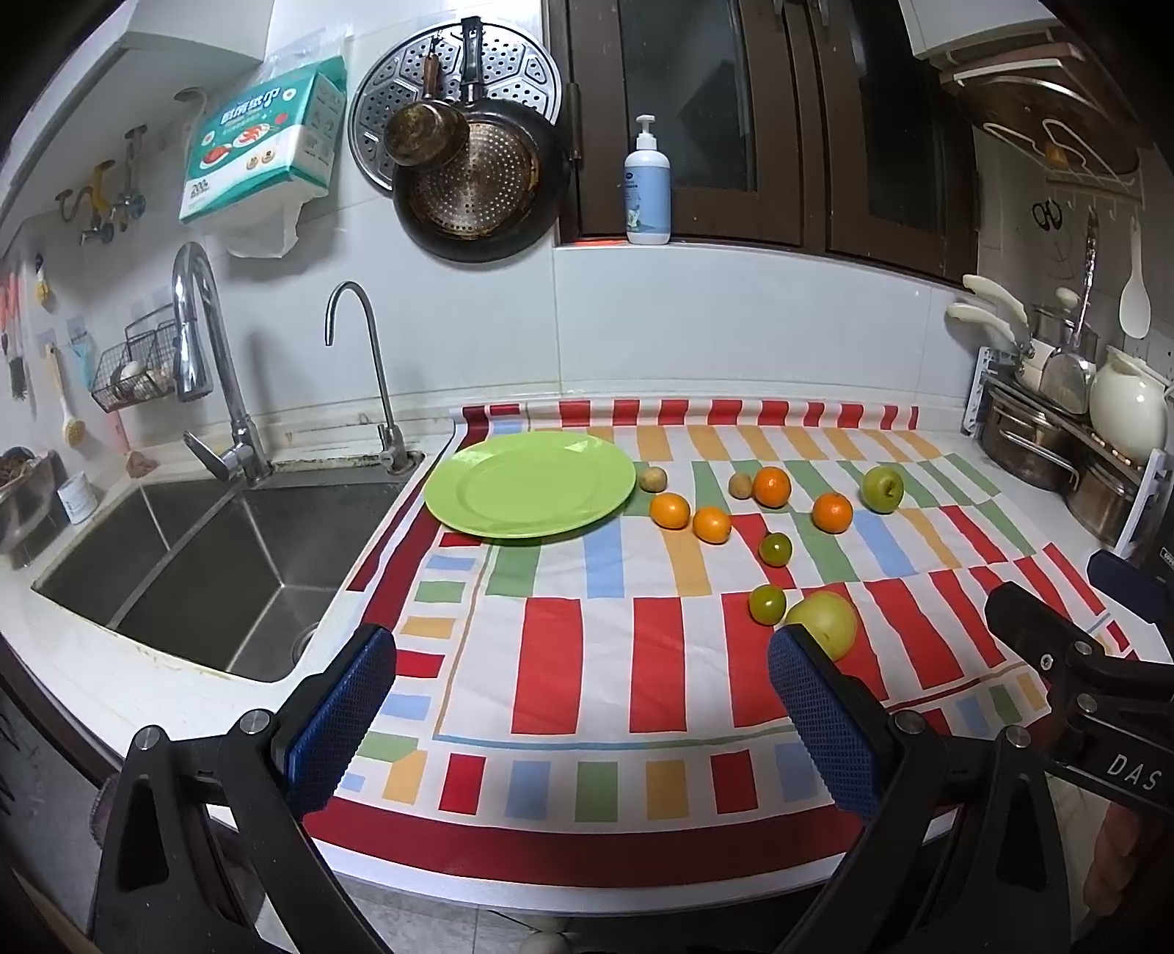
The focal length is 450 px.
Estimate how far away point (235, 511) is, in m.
0.556
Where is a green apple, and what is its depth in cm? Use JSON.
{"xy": [882, 488], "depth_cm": 39.2}
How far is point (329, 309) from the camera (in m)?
0.371
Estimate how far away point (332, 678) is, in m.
0.078
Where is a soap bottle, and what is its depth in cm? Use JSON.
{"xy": [646, 170], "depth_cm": 46.1}
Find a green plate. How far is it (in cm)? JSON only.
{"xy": [527, 485], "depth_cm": 48.4}
